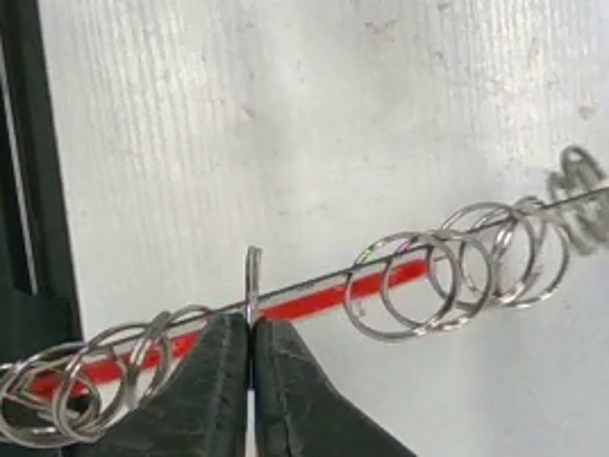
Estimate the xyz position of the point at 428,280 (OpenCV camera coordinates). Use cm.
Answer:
(4.4, 1.9, 32.6)

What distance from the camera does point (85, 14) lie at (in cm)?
33.0

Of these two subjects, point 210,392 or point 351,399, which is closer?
point 210,392

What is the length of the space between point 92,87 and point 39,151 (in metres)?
0.033

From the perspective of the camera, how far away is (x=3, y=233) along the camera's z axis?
0.343m

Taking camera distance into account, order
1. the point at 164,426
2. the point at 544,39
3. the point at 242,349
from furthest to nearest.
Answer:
the point at 544,39 > the point at 242,349 > the point at 164,426

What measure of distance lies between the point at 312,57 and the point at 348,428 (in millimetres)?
243

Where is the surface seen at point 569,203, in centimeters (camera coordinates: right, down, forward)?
(9.3, -0.9, 31.8)

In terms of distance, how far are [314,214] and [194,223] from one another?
4.5cm

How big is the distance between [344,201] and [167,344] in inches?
3.29

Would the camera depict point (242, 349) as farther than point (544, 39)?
No

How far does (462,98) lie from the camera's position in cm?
31.9

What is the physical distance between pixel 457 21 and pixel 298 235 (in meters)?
0.095

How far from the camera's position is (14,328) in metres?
0.345

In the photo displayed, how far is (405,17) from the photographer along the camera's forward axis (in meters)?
0.318

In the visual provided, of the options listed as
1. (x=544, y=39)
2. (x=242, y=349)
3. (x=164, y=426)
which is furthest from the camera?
(x=544, y=39)

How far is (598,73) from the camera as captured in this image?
0.313 m

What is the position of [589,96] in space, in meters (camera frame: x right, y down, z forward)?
(0.099, -0.046, 0.314)

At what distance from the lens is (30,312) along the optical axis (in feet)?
1.132

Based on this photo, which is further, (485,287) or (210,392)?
(485,287)

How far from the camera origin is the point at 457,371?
328 mm

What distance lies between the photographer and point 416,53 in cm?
31.9
